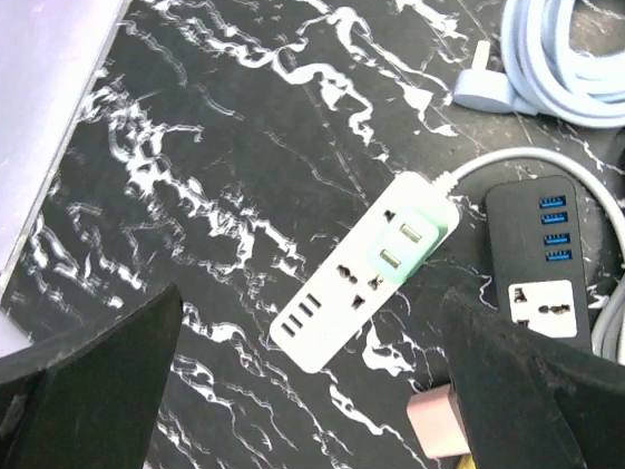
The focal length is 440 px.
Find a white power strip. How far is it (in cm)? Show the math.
Position in the image: (345, 291)
Edges: (335, 248), (389, 295)
Size in pixels = √((389 − 335)² + (295 − 248)²) = 72 px
Physical size ≈ 4.8 cm
Distance from the camera = focal length × physical size / size in pixels = 440 × 4.8 / 72 = 29.3 cm
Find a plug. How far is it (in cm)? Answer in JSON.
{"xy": [484, 90], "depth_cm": 24.8}
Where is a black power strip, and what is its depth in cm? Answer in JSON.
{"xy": [534, 220], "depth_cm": 25.2}
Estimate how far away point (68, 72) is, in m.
0.39
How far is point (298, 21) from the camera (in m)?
0.32
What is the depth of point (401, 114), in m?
0.30
